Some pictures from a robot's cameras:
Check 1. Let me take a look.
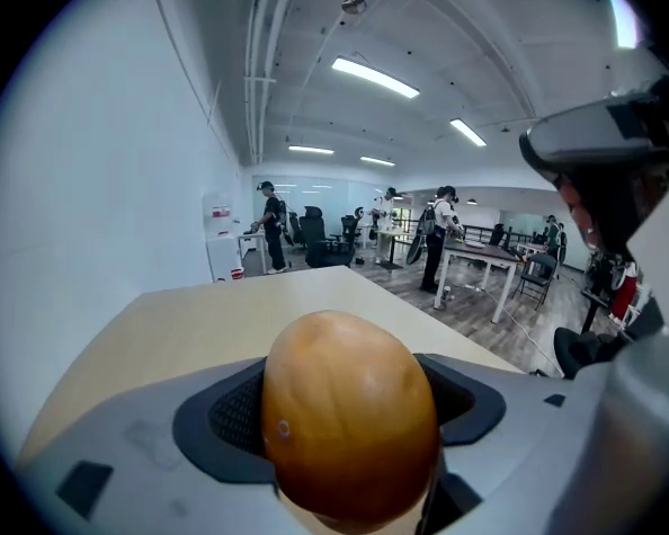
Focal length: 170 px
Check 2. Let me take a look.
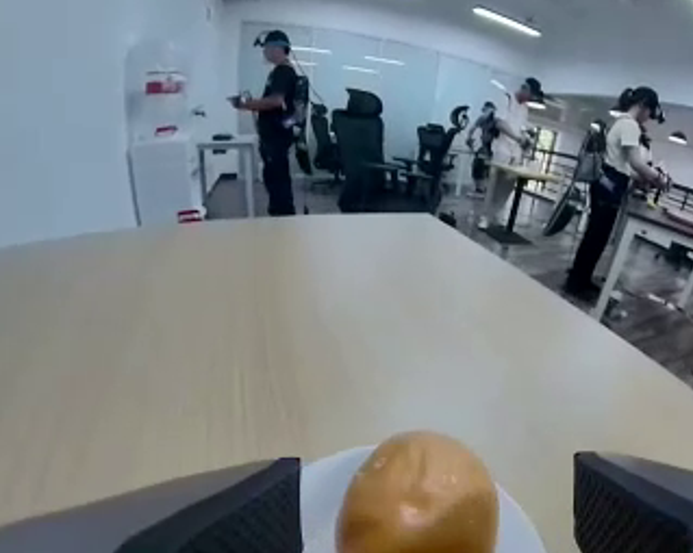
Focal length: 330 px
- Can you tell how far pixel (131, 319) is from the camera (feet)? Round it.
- Around 1 foot.
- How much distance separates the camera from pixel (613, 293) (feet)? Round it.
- Around 5 feet.
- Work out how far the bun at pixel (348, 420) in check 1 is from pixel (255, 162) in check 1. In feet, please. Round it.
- Around 17 feet.
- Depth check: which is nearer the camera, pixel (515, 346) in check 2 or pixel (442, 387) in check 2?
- Pixel (442, 387) in check 2.
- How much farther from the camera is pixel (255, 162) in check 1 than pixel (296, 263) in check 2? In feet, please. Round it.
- 11 feet.
